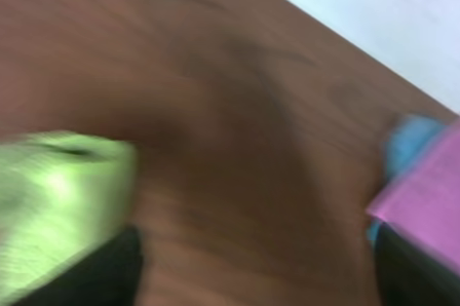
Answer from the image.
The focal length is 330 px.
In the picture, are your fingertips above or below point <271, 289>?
Above.

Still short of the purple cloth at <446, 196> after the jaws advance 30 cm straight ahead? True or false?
False.

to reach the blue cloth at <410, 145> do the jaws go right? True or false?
True.

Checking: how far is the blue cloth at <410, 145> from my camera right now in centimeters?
~39.8 cm.

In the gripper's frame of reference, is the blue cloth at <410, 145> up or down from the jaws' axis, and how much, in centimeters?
Down 11.3 cm.

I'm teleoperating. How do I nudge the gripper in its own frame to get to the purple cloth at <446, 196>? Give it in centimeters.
Right 21.0 cm, down 14.8 cm, forward 22.8 cm.

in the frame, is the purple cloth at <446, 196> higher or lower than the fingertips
Higher.

